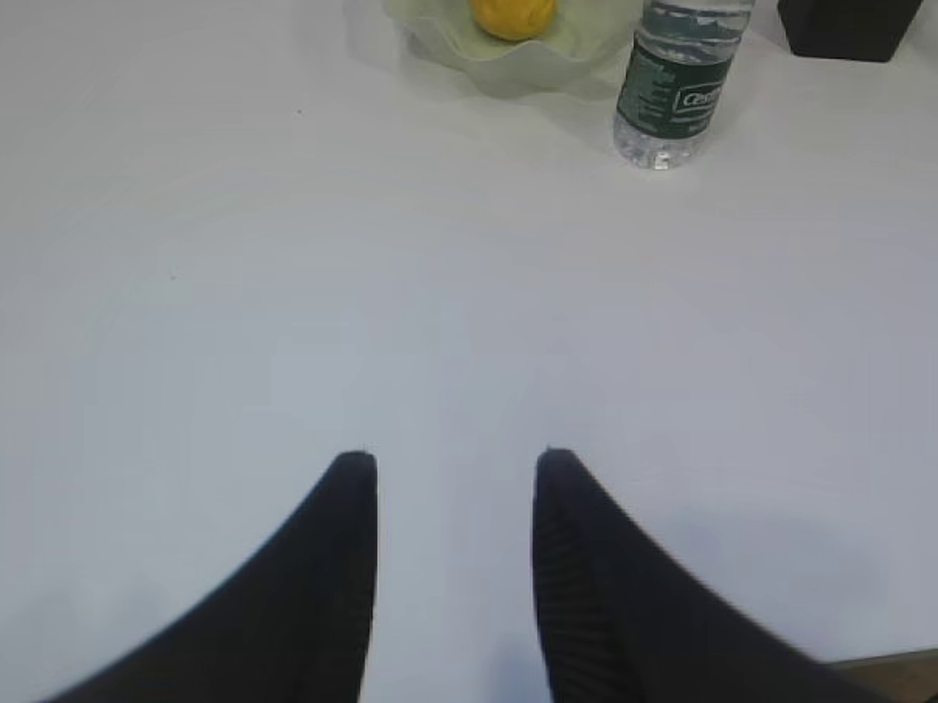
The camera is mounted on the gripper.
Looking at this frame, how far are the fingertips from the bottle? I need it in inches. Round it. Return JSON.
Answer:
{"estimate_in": 15}
